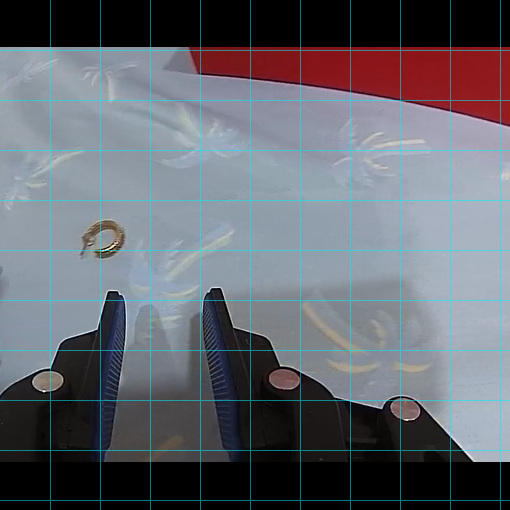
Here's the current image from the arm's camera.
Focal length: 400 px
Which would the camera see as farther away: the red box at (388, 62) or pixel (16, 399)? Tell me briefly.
Looks like the red box at (388, 62).

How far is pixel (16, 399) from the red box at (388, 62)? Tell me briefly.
About 20.0 centimetres.

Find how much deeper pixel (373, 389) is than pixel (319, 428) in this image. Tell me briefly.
by 5.3 centimetres

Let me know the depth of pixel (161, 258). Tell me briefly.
Depth: 15.8 centimetres.

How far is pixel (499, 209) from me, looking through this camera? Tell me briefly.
15.3 centimetres, roughly.

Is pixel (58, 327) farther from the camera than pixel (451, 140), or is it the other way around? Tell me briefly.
Pixel (451, 140) sits farther back.

